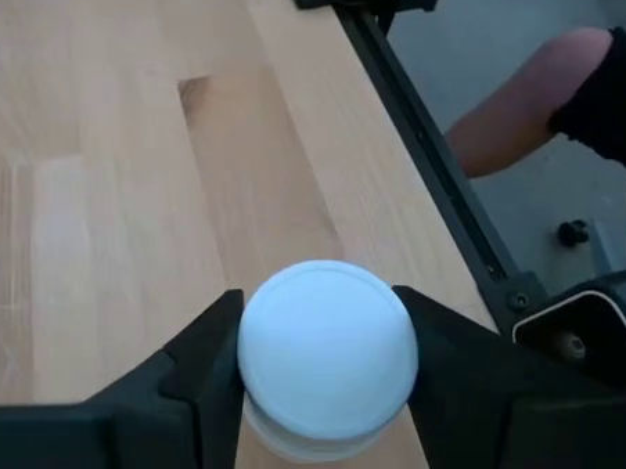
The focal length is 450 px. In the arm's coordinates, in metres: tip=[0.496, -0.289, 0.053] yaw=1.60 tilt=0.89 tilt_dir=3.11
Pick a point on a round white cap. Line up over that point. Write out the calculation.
Round white cap: at (258, 345)
Where the gripper would land: (314, 302)
Error right in the image ≈ -0.013 m
Error up in the image ≈ -0.017 m
Image right, in the arm's axes = (cos(yaw), sin(yaw)) = (cos(1.60), sin(1.60)) = (-0.029, 1.000)
Image up, in the arm's axes = (-sin(yaw), cos(yaw)) = (-1.000, -0.029)
Move = error right × image right + error up × image up = -0.013 × (-0.029, 1.000) + (-0.017) × (-1.000, -0.029) = (0.017, -0.013) m
Target = tip + move = (0.496, -0.289) + (0.017, -0.013) = (0.513, -0.302) m
Length of the move = √(0.017² + (-0.013)²) = 0.021 m
Already lined up (within 0.02 m)? 0.021 ≥ 0.02, so no
